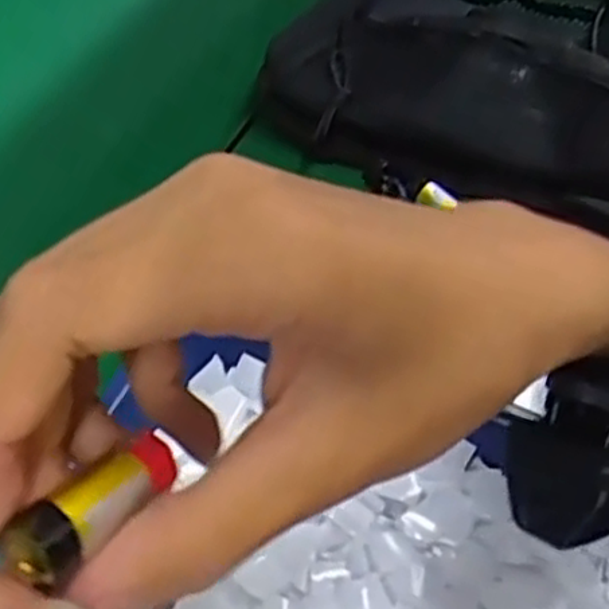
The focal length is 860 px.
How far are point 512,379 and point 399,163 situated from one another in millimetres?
309

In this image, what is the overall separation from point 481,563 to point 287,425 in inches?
7.91

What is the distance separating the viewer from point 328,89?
0.475 meters

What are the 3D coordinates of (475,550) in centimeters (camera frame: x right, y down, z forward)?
(6.5, 9.3, 34.9)

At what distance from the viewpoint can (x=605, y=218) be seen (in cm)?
24.5

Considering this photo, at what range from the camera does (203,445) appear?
8.47 inches

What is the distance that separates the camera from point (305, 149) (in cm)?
49.9

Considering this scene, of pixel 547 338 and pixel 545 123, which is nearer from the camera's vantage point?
pixel 547 338

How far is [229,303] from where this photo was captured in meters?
0.149

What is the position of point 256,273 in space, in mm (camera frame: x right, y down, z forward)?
(-8, -5, 150)

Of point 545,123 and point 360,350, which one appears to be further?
point 545,123

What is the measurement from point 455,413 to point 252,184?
0.216 ft

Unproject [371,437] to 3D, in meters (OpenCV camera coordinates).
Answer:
(0.013, 0.026, 0.176)

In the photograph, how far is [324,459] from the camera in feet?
0.571

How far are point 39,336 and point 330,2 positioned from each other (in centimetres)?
38.5

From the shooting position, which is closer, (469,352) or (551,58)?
(469,352)

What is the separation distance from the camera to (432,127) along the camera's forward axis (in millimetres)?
475

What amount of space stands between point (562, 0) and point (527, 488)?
42.3 cm

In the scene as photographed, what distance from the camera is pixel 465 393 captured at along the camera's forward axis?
183 mm

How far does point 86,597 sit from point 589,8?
52.9cm

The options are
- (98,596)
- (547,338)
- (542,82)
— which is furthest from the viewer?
(542,82)

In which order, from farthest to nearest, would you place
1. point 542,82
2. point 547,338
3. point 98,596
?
point 542,82, point 547,338, point 98,596

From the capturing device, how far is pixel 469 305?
17.8cm
